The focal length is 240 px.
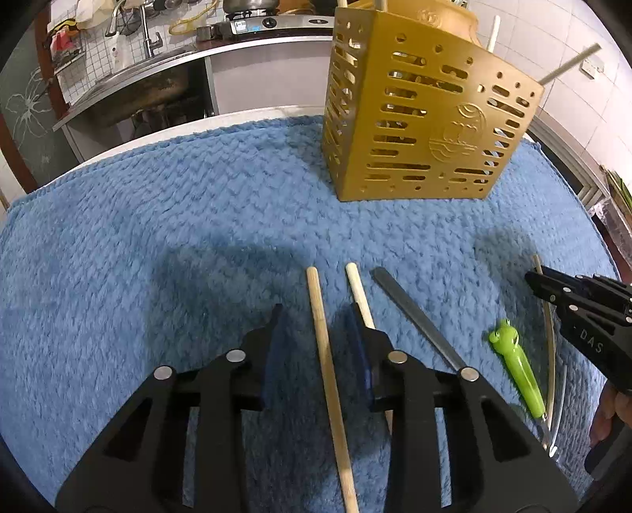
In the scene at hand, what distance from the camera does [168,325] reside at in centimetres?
11.4

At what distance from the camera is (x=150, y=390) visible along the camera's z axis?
0.162ft

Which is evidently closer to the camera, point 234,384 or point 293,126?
point 234,384

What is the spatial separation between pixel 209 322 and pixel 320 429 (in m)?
0.079

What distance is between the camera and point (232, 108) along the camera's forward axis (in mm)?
825

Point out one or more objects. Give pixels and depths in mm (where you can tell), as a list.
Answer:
- chopstick [330,379]: 105 mm
- frog-handled utensil [514,367]
- holder [419,115]: 116 mm

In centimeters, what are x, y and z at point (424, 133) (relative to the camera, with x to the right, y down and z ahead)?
(6.8, -7.3, 12.7)

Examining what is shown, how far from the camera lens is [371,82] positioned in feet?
0.321

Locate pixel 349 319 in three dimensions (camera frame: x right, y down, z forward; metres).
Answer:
(0.017, 0.033, 0.117)

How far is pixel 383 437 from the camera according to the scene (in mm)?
92

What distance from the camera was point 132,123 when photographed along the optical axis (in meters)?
0.950

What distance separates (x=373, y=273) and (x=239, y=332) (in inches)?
3.22

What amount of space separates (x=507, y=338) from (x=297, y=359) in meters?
0.127

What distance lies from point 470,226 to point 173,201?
236 millimetres

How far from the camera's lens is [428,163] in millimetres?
149

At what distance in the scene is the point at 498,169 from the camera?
0.159 metres

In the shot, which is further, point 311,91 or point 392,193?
point 311,91

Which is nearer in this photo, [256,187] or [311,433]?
[311,433]
